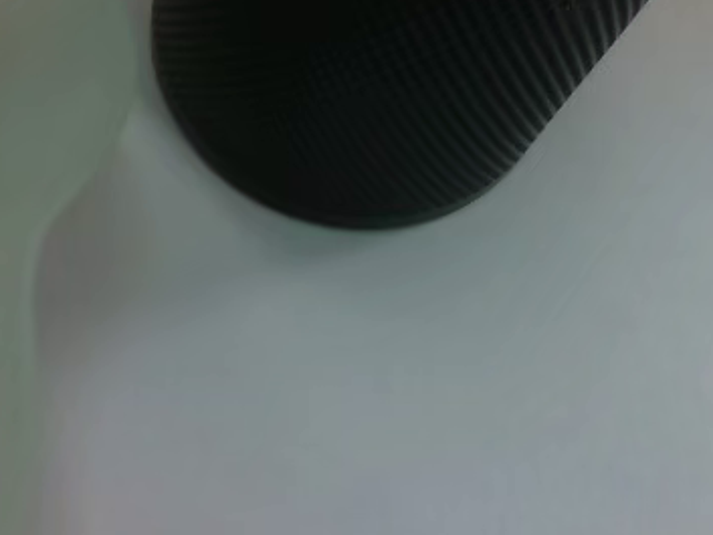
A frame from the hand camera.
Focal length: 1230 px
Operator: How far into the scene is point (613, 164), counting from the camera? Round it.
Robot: 0.25 m
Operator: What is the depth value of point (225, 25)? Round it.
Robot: 0.19 m
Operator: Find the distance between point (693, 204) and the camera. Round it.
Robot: 0.25 m
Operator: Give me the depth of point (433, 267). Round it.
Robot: 0.23 m
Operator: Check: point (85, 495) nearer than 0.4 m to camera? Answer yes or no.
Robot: Yes
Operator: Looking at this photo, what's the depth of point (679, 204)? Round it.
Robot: 0.25 m
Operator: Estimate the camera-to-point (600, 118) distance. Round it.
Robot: 0.25 m
